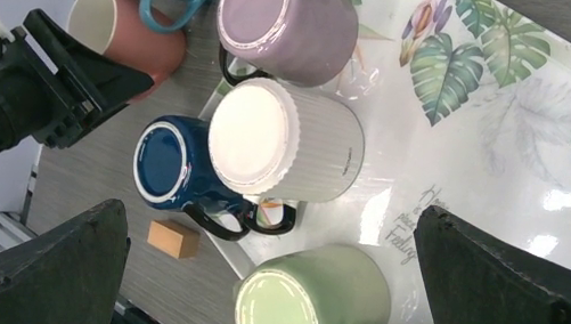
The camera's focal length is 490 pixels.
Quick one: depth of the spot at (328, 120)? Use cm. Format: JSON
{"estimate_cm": 36.4}
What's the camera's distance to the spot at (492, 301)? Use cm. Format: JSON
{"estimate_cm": 9.7}
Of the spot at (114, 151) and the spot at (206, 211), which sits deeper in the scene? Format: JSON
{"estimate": "spot at (114, 151)"}
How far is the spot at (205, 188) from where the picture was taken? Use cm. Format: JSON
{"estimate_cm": 41.9}
